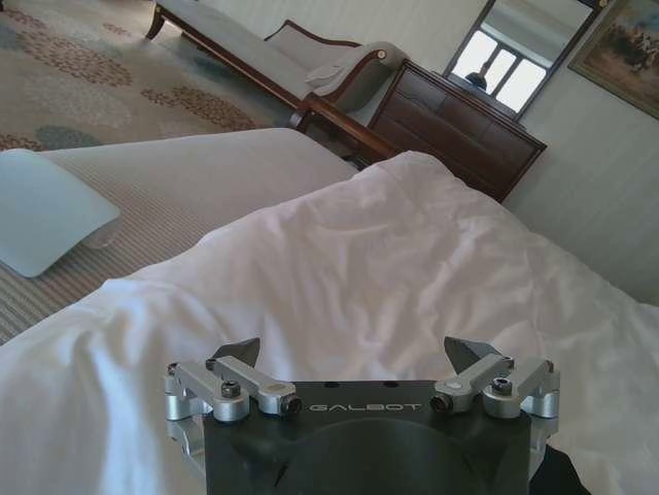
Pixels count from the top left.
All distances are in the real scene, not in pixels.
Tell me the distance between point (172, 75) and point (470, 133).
The 3D distance between point (172, 75) and point (470, 133) comes to 6.8 feet.
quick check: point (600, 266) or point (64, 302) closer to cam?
The nearer to the camera, of point (600, 266) and point (64, 302), is point (64, 302).
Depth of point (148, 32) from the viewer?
The depth of point (148, 32) is 10.3 feet.
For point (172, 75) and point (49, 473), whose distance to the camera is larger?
Comparing point (49, 473) and point (172, 75), the more distant object is point (172, 75).
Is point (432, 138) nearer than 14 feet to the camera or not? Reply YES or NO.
YES
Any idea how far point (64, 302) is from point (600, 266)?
Going straight from point (64, 302) to point (600, 266) covers 11.9 feet.
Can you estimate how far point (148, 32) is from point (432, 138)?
A string stretched from point (432, 138) to point (148, 32) would measure 7.7 feet.
